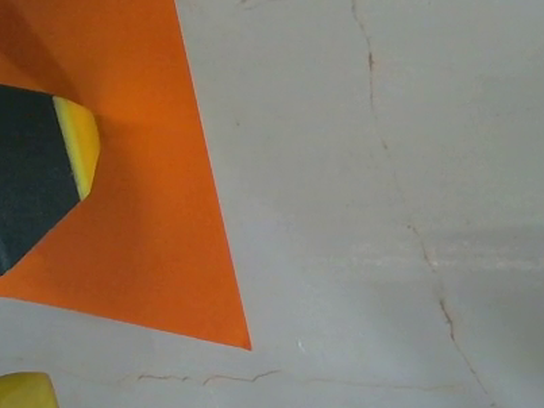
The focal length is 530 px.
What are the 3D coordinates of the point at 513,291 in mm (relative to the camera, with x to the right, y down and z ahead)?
(64, 23, 137)

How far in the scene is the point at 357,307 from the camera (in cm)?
17.0

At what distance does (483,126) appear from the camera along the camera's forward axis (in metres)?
0.127

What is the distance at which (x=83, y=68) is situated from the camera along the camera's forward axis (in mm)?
208

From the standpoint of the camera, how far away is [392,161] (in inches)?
5.71

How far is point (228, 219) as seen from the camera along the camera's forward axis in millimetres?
190

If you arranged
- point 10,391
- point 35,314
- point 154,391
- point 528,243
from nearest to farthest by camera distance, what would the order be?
point 10,391 → point 528,243 → point 154,391 → point 35,314

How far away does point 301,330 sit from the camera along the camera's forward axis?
0.188 m

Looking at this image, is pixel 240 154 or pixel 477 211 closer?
pixel 477 211

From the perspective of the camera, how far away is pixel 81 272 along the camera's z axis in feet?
0.858

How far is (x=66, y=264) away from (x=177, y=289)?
78 millimetres

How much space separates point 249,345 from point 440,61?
0.427 ft

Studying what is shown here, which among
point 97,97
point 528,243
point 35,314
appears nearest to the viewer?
point 528,243

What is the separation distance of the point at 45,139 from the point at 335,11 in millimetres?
98

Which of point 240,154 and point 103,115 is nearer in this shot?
point 240,154

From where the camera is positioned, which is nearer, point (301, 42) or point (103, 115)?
point (301, 42)

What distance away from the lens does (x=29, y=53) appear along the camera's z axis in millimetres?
225

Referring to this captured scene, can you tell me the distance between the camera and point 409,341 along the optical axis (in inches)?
6.38

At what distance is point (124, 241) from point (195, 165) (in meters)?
0.062

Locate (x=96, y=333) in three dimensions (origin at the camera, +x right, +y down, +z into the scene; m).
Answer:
(-0.089, 0.066, 0.275)

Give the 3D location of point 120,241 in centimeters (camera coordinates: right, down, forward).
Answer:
(-6.5, 1.6, 23.3)

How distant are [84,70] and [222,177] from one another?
0.073 metres
